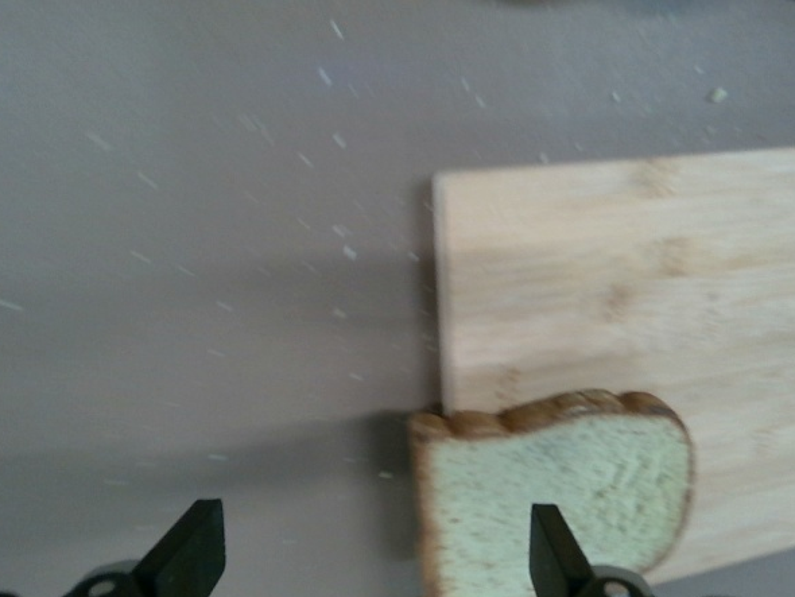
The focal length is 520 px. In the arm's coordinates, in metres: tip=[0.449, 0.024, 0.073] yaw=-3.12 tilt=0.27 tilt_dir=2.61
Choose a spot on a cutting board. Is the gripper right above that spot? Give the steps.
Cutting board: at (679, 279)
Going straight down, the gripper lands at: (348, 408)
Offset right in the picture ≈ 0.157 m
Offset up in the picture ≈ 0.057 m
Picture right, in the arm's axes = (cos(yaw), sin(yaw)) = (cos(-3.12), sin(-3.12)) = (-1.000, -0.022)
Picture up, in the arm's axes = (-sin(yaw), cos(yaw)) = (0.022, -1.000)
Move = offset right × picture right + offset up × picture up = 0.157 × (-1.000, -0.022) + 0.057 × (0.022, -1.000) = (-0.156, -0.060) m
New position = tip + move = (0.449, 0.024) + (-0.156, -0.060) = (0.293, -0.036) m
Length of the move = √((-0.156)² + (-0.060)²) = 0.167 m
Lined up (within 0.02 m)? 0.167 ≥ 0.02, so no
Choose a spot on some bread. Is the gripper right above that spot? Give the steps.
Bread: at (598, 454)
Going straight down, the gripper lands at: (348, 408)
Offset right in the picture ≈ 0.112 m
Offset up in the picture ≈ -0.021 m
Picture right, in the arm's axes = (cos(yaw), sin(yaw)) = (cos(-3.12), sin(-3.12)) = (-1.000, -0.022)
Picture up, in the arm's axes = (-sin(yaw), cos(yaw)) = (0.022, -1.000)
Move = offset right × picture right + offset up × picture up = 0.112 × (-1.000, -0.022) + (-0.021) × (0.022, -1.000) = (-0.112, 0.019) m
New position = tip + move = (0.449, 0.024) + (-0.112, 0.019) = (0.337, 0.043) m
Length of the move = √((-0.112)² + 0.019²) = 0.114 m
Lined up (within 0.02 m)? 0.114 ≥ 0.02, so no
